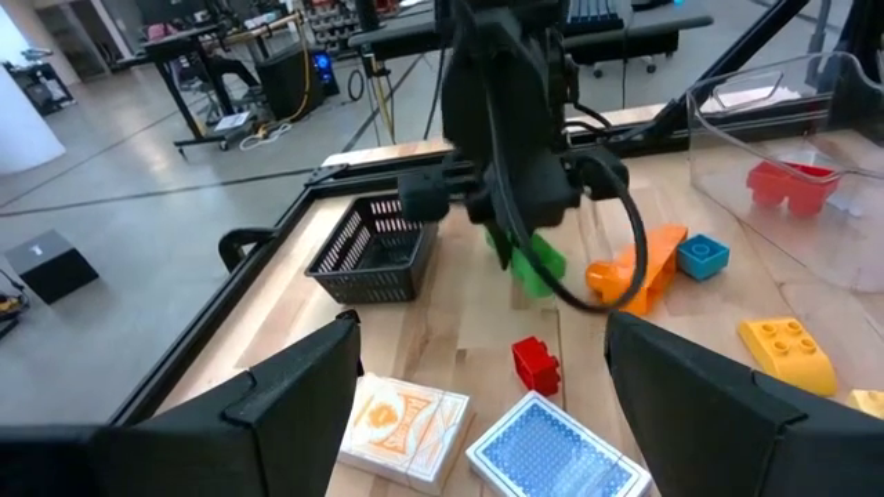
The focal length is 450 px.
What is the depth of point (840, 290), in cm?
34.6
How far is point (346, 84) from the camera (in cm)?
506.3
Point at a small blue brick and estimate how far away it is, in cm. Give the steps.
Location: (705, 254)
Edges: (679, 245), (721, 268)
Apparent size = sqrt((721 - 679)**2 + (268 - 245)**2) = 48 px
Real size ~ 3.9 cm
Depth = focal length * real size / apparent size = 450 * 3.9 / 48 = 36.6 cm
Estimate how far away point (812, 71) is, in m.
0.52
